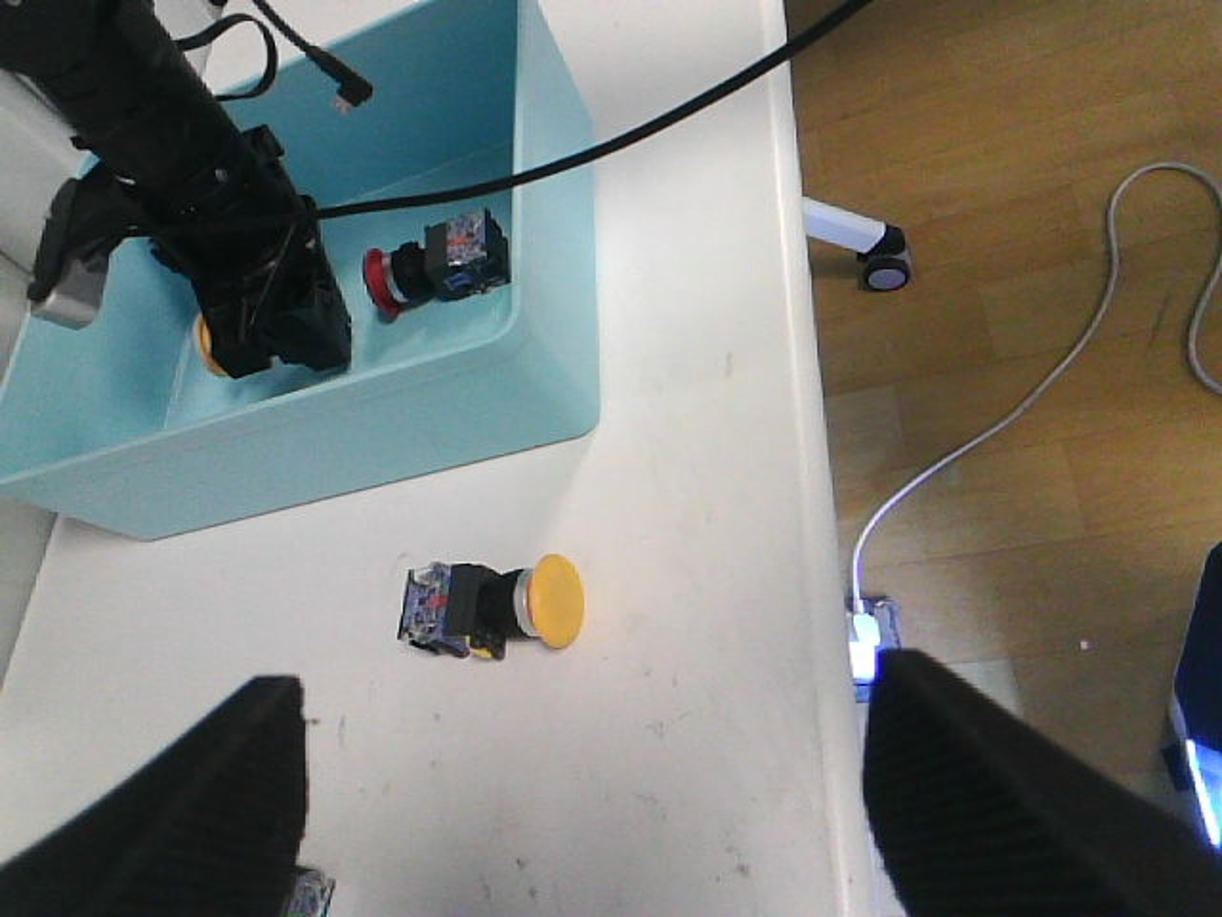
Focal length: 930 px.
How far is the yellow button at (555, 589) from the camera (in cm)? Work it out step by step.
Actual size ≈ 3.8 cm
Opposite edges: (555, 554), (555, 646)
Size in pixels = 646 - 554 = 92 px
Distance = focal length * actual size / size in pixels = 930 * 3.8 / 92 = 38.4 cm
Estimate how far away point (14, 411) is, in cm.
49.4
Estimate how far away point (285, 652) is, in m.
0.47
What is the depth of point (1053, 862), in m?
0.07
